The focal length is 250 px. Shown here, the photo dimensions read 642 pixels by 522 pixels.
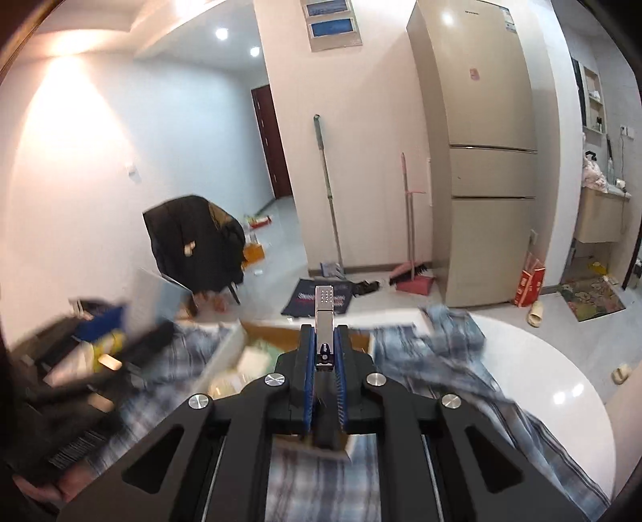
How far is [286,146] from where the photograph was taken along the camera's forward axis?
149.4 cm

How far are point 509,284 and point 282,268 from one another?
5.981 feet

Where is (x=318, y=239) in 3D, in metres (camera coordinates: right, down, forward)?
(-0.012, -0.208, 1.806)

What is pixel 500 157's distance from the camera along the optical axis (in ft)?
2.770

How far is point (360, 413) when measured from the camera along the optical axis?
6.3cm

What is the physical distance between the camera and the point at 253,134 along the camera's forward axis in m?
3.669

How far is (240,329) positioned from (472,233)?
1175 millimetres

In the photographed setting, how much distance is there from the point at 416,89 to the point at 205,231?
158.0 centimetres

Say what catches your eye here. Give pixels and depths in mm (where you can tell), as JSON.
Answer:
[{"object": "silver nail clipper", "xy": [324, 321], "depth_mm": 125}, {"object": "round white table", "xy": [541, 382]}]

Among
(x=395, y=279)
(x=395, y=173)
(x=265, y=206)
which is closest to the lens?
(x=395, y=173)

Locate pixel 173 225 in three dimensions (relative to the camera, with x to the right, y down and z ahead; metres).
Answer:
(-0.911, -0.266, 1.322)

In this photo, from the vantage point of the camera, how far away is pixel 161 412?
30.8 centimetres

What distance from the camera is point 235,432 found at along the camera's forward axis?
0.050m

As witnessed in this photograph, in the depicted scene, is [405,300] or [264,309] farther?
[264,309]

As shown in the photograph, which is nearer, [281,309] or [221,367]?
[221,367]

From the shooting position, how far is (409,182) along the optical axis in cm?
146.1

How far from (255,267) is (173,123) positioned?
1.792 m

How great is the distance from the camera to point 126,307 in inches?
5.05
